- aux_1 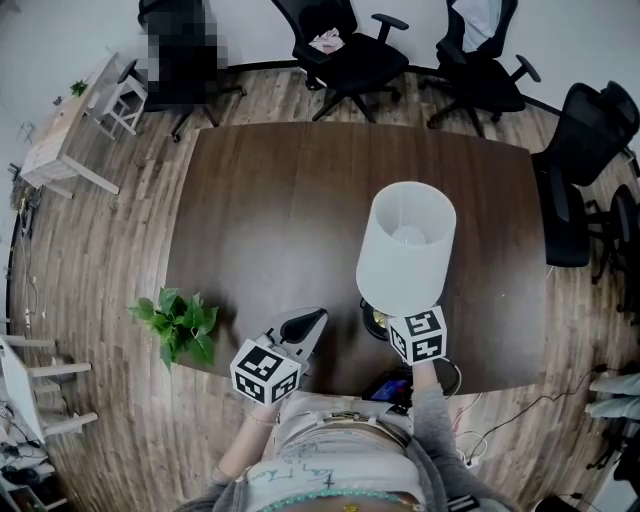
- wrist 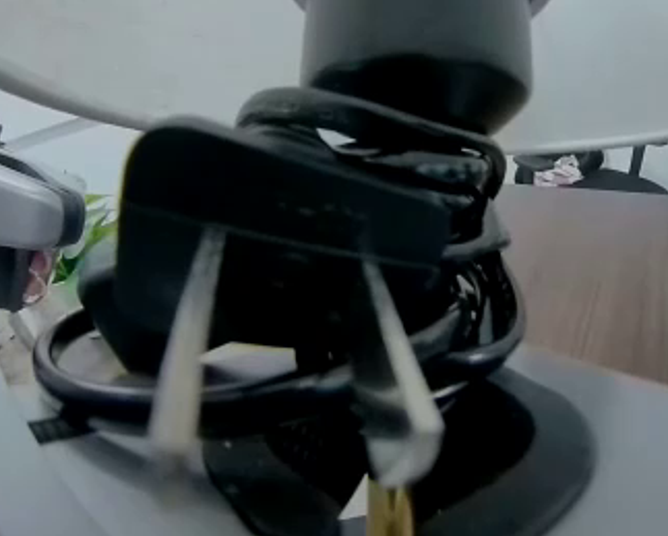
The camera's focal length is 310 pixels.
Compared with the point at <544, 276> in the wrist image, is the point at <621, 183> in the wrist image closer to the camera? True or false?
false
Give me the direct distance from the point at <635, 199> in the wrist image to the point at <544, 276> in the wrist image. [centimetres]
26.0 centimetres
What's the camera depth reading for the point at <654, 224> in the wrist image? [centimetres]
27.8 centimetres
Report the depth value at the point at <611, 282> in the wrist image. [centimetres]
25.0 centimetres
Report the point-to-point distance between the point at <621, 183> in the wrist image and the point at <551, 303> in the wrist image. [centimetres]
124.7 centimetres
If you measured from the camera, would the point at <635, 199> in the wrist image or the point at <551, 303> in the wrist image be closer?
the point at <551, 303> in the wrist image
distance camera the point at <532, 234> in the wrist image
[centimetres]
36.7 centimetres
